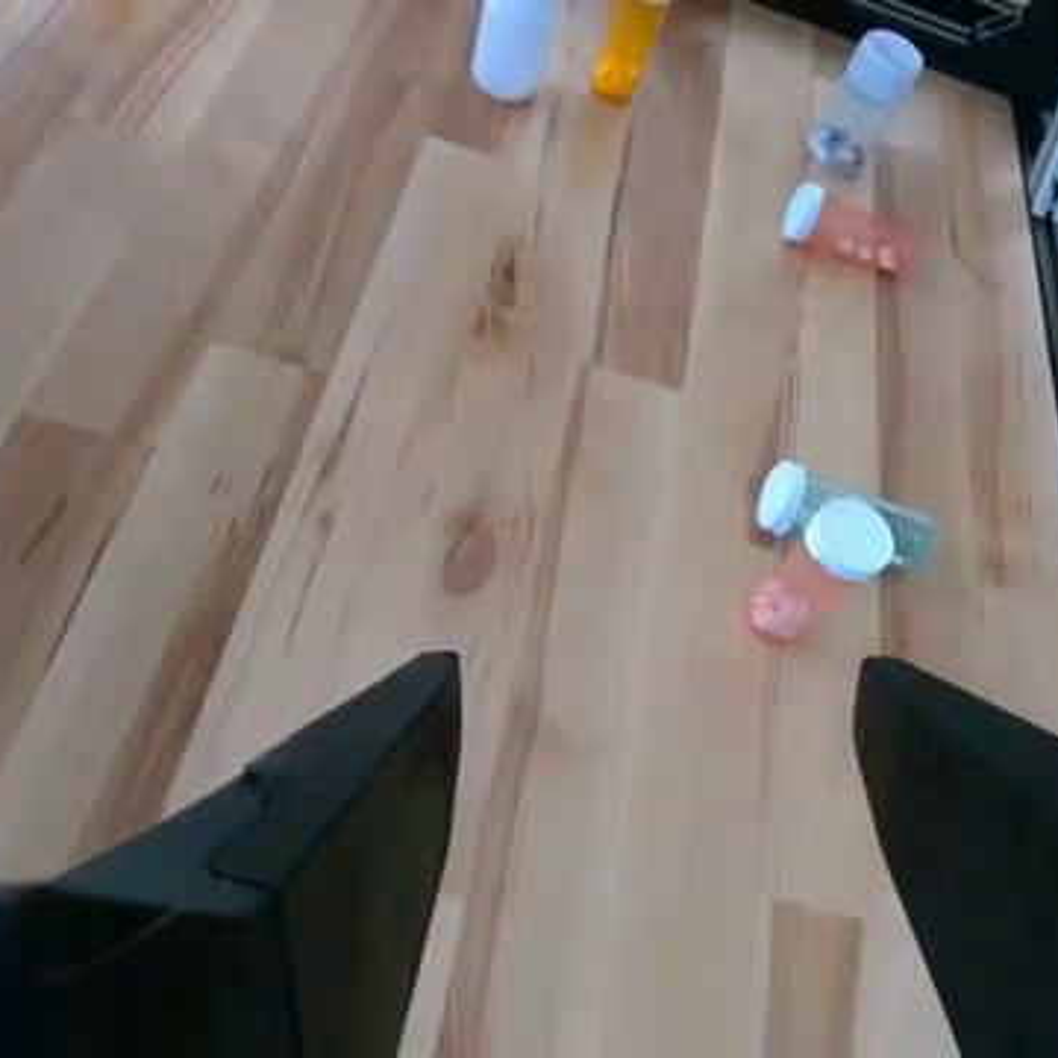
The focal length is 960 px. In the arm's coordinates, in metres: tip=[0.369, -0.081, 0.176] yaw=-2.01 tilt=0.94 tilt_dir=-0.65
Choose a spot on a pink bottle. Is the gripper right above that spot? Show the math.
Pink bottle: at (836, 559)
Where the gripper would land: (448, 954)
Offset right in the image ≈ 0.104 m
Offset up in the image ≈ 0.108 m
Image right, in the arm's axes = (cos(yaw), sin(yaw)) = (cos(-2.01), sin(-2.01)) = (-0.425, -0.905)
Image up, in the arm's axes = (-sin(yaw), cos(yaw)) = (0.905, -0.425)
Move = offset right · image right + offset up · image up = 0.104 · (-0.425, -0.905) + 0.108 · (0.905, -0.425) = (0.054, -0.140) m
New position = tip + move = (0.369, -0.081) + (0.054, -0.140) = (0.423, -0.221) m
Distance to move = √(0.054² + (-0.140)²) = 0.150 m
Lined up (within 0.02 m)? 0.150 ≥ 0.02, so no
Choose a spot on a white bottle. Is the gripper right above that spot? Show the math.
White bottle: at (498, 69)
Where the gripper would land: (448, 954)
Offset right in the image ≈ -0.010 m, after correcting for the viewing angle (in raw pixels, the point is right of the landing spot)
Offset up in the image ≈ 0.371 m
Image right, in the arm's axes = (cos(yaw), sin(yaw)) = (cos(-2.01), sin(-2.01)) = (-0.425, -0.905)
Image up, in the arm's axes = (-sin(yaw), cos(yaw)) = (0.905, -0.425)
Move = offset right · image right + offset up · image up = -0.010 · (-0.425, -0.905) + 0.371 · (0.905, -0.425) = (0.340, -0.149) m
New position = tip + move = (0.369, -0.081) + (0.340, -0.149) = (0.709, -0.230) m
Distance to move = √(0.340² + (-0.149)²) = 0.371 m
Lined up (within 0.02 m)? 0.371 ≥ 0.02, so no
